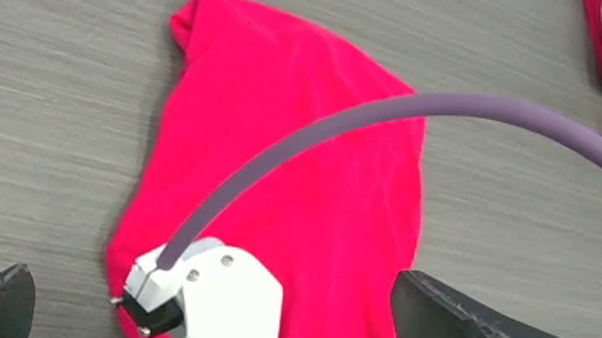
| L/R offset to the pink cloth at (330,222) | 83 millimetres to the right. |
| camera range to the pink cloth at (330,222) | 472 millimetres. |
